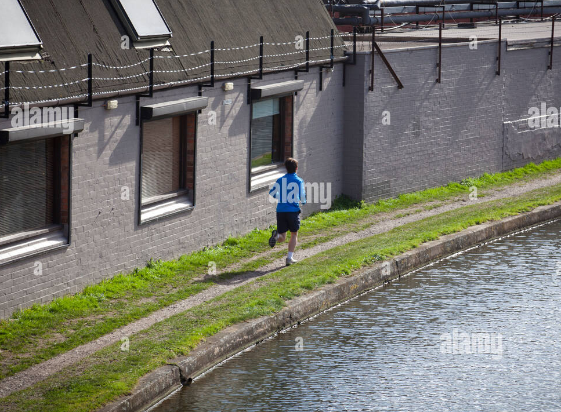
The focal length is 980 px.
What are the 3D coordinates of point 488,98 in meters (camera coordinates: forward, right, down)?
(21.08, 4.47, -2.32)

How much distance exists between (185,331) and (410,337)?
8.64ft

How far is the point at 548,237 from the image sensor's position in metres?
16.8

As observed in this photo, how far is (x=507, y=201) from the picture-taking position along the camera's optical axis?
1884 cm

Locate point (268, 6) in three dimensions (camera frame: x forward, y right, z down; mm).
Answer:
(16638, -195, -3364)

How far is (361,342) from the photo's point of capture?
37.0 ft

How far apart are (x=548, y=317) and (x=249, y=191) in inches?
215

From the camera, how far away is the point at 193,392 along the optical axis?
966cm

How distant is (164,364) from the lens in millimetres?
9783

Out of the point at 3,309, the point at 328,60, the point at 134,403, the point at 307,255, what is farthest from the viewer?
the point at 328,60

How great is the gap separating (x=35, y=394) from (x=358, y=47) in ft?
38.5

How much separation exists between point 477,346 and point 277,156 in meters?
6.65

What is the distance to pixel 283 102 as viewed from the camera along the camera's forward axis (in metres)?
16.6

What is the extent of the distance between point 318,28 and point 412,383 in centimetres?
919

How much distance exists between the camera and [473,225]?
16.7 m

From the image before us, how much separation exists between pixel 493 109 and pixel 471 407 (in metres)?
13.0

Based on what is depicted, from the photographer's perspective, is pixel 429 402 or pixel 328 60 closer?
pixel 429 402

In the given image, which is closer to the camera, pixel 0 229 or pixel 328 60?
pixel 0 229

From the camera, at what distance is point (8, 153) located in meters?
11.3

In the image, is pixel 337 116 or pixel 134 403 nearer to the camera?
pixel 134 403

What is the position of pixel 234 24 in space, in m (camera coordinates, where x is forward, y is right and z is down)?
(15.55, -0.73, -2.86)

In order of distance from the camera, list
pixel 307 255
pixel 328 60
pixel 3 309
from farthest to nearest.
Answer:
pixel 328 60
pixel 307 255
pixel 3 309

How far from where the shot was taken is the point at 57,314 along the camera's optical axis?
11.5 m
